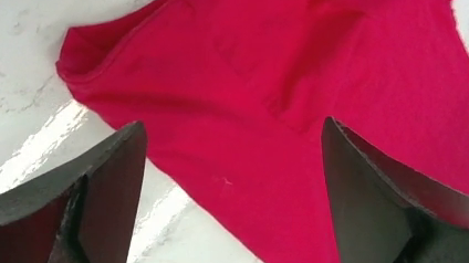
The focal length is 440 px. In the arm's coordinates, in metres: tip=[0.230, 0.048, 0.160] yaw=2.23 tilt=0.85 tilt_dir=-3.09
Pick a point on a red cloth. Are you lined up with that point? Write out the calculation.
Red cloth: pixel (310, 13)
Going straight down, the gripper lands at: (108, 65)
Error right in the picture ≈ 0.167 m
Error up in the picture ≈ 0.024 m
Picture right, in the arm's axes = (cos(yaw), sin(yaw)) = (cos(2.23), sin(2.23)) = (-0.612, 0.790)
Picture up, in the arm's axes = (-sin(yaw), cos(yaw)) = (-0.790, -0.612)
Move = error right × picture right + error up × picture up = 0.167 × (-0.612, 0.790) + 0.024 × (-0.790, -0.612) = (-0.121, 0.117) m
Target = tip + move = (0.230, 0.048) + (-0.121, 0.117) = (0.109, 0.165) m
Distance to move = √((-0.121)² + 0.117²) = 0.168 m
Lined up (within 0.02 m)? 0.168 ≥ 0.02, so no
